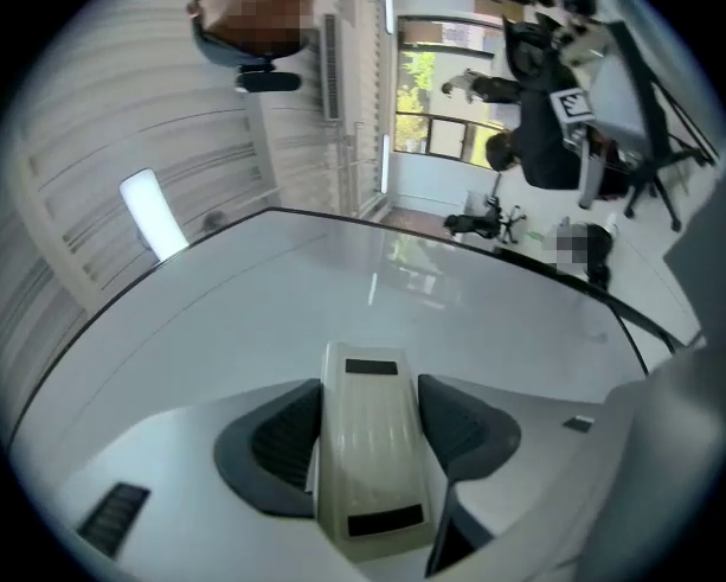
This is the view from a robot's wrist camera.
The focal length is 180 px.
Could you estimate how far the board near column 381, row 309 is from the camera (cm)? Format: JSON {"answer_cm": 20.2}
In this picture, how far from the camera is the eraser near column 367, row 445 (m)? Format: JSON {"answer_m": 0.066}
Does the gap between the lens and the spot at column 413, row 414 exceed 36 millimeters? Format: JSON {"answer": true}
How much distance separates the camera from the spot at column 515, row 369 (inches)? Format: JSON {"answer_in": 5.7}
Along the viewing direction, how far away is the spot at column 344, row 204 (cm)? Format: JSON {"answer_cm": 322.2}
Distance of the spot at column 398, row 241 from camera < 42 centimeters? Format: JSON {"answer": true}
